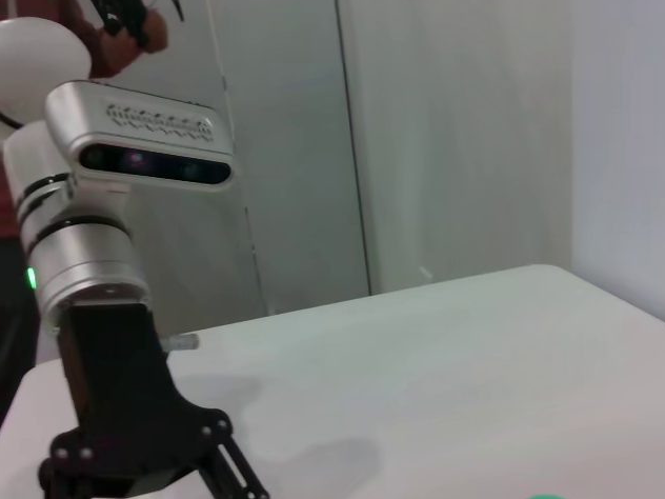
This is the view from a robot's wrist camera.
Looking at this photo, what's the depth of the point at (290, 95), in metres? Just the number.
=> 1.76
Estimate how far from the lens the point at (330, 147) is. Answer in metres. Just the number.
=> 1.84
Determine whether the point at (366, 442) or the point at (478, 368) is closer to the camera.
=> point at (366, 442)
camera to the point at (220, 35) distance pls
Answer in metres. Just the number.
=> 1.67
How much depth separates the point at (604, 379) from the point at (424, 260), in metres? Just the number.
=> 0.91
